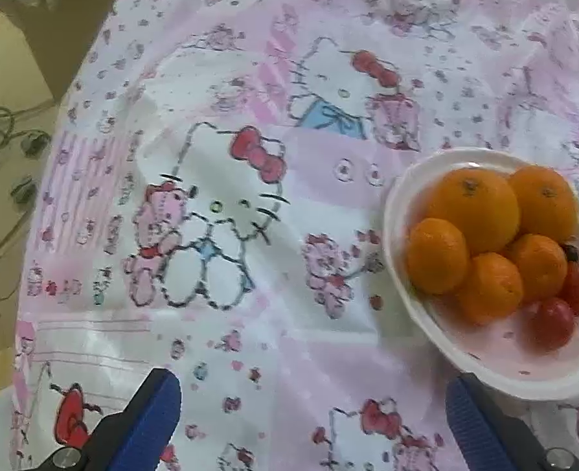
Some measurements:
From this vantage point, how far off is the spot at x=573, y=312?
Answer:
8.2 inches
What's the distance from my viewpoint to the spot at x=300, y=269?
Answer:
9.0 inches
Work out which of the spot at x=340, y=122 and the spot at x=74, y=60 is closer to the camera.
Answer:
the spot at x=340, y=122
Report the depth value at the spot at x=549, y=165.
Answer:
11.7 inches
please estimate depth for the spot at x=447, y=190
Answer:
9.2 inches
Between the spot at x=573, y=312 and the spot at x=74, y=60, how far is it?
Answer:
34.6 inches
